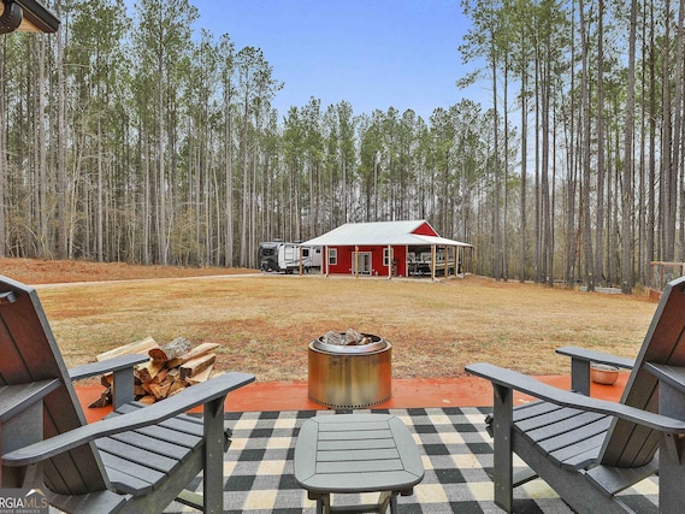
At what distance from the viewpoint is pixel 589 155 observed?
45.6 ft

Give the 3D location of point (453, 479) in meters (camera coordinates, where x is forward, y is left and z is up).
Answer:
(1.84, -0.57, -1.14)

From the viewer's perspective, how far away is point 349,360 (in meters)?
2.83

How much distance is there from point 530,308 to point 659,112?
39.0ft

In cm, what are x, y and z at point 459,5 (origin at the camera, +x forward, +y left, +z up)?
(1689, -552, 1183)

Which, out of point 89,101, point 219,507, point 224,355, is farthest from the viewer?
point 89,101

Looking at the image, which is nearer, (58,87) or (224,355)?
(224,355)

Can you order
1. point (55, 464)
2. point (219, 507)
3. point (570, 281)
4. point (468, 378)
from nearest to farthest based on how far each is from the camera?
point (55, 464)
point (219, 507)
point (468, 378)
point (570, 281)

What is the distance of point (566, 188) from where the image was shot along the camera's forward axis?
2122 centimetres

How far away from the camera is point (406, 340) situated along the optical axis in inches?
217

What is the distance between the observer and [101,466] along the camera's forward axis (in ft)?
3.70

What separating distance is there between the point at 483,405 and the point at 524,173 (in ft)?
52.7

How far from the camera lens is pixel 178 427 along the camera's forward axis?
5.05ft

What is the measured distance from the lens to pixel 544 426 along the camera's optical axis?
153 centimetres

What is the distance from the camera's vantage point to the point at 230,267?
23389mm

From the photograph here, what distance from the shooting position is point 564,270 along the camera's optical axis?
24.3 m

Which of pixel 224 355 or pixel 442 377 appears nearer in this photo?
pixel 442 377

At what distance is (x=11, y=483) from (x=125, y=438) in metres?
0.60

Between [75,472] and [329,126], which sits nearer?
[75,472]

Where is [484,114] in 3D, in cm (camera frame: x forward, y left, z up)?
(2397, -955, 951)

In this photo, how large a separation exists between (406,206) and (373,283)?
17.4 meters

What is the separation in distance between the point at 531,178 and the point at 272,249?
812 inches

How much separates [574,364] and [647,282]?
17418 mm
